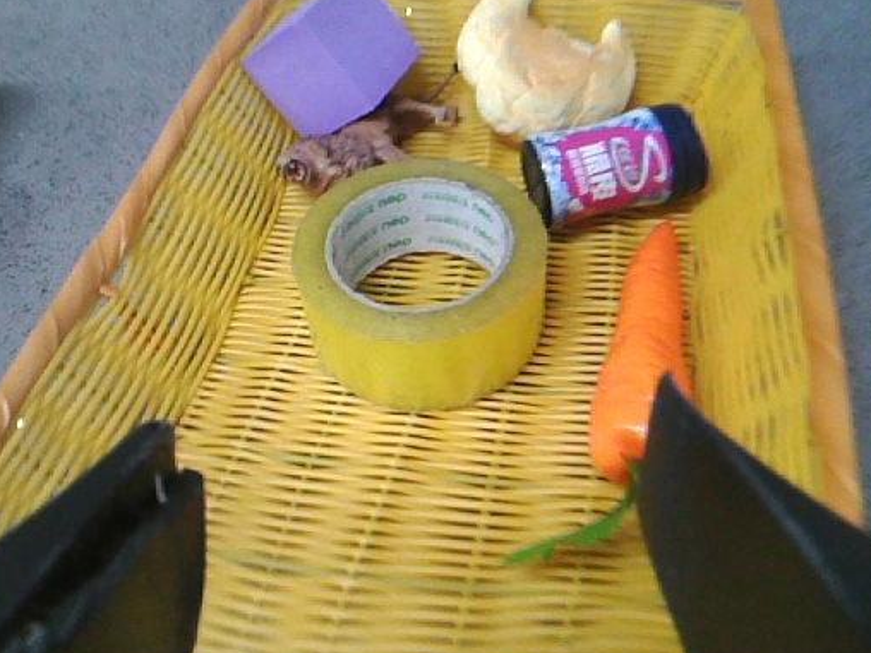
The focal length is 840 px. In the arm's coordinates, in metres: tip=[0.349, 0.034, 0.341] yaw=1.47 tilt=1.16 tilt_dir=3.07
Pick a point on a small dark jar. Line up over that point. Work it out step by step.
Small dark jar: pixel (618, 165)
Spot straight below the gripper: below the image
Gap right in the image ~ 0.085 m
Gap up in the image ~ 0.248 m
Image right, in the arm's axes = (cos(yaw), sin(yaw)) = (cos(1.47), sin(1.47)) = (0.101, 0.995)
Image up, in the arm's axes = (-sin(yaw), cos(yaw)) = (-0.995, 0.101)
Move = gap right * image right + gap up * image up = 0.085 * (0.101, 0.995) + 0.248 * (-0.995, 0.101) = (-0.238, 0.110) m
Goal = tip + move = (0.349, 0.034) + (-0.238, 0.110) = (0.111, 0.144) m
Length of the move = sqrt((-0.238)**2 + 0.110**2) = 0.262 m
Lined up to begin with (within 0.02 m)? 0.262 >= 0.02, so no
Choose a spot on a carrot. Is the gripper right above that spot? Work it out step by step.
Carrot: pixel (643, 341)
Spot straight below the gripper: below the image
Gap right in the image ~ 0.077 m
Gap up in the image ~ 0.151 m
Image right, in the arm's axes = (cos(yaw), sin(yaw)) = (cos(1.47), sin(1.47)) = (0.101, 0.995)
Image up, in the arm's axes = (-sin(yaw), cos(yaw)) = (-0.995, 0.101)
Move = gap right * image right + gap up * image up = 0.077 * (0.101, 0.995) + 0.151 * (-0.995, 0.101) = (-0.142, 0.092) m
Goal = tip + move = (0.349, 0.034) + (-0.142, 0.092) = (0.207, 0.126) m
Length of the move = sqrt((-0.142)**2 + 0.092**2) = 0.169 m
Lined up (within 0.02 m)? 0.169 >= 0.02, so no
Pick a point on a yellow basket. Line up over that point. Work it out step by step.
Yellow basket: pixel (114, 239)
Spot straight below the gripper: below the image
Gap right in the image ~ -0.145 m
Gap up in the image ~ 0.212 m
Image right, in the arm's axes = (cos(yaw), sin(yaw)) = (cos(1.47), sin(1.47)) = (0.101, 0.995)
Image up, in the arm's axes = (-sin(yaw), cos(yaw)) = (-0.995, 0.101)
Move = gap right * image right + gap up * image up = -0.145 * (0.101, 0.995) + 0.212 * (-0.995, 0.101) = (-0.226, -0.123) m
Goal = tip + move = (0.349, 0.034) + (-0.226, -0.123) = (0.123, -0.089) m
Length of the move = sqrt((-0.226)**2 + (-0.123)**2) = 0.257 m
Lined up to begin with (within 0.02 m)? 0.257 >= 0.02, so no
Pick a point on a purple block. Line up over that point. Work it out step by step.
Purple block: pixel (336, 48)
Spot straight below the gripper: below the image
Gap right in the image ~ -0.046 m
Gap up in the image ~ 0.321 m
Image right, in the arm's axes = (cos(yaw), sin(yaw)) = (cos(1.47), sin(1.47)) = (0.101, 0.995)
Image up, in the arm's axes = (-sin(yaw), cos(yaw)) = (-0.995, 0.101)
Move = gap right * image right + gap up * image up = -0.046 * (0.101, 0.995) + 0.321 * (-0.995, 0.101) = (-0.324, -0.013) m
Goal = tip + move = (0.349, 0.034) + (-0.324, -0.013) = (0.025, 0.021) m
Length of the move = sqrt((-0.324)**2 + (-0.013)**2) = 0.324 m
Lined up to begin with (within 0.02 m)? 0.324 >= 0.02, so no
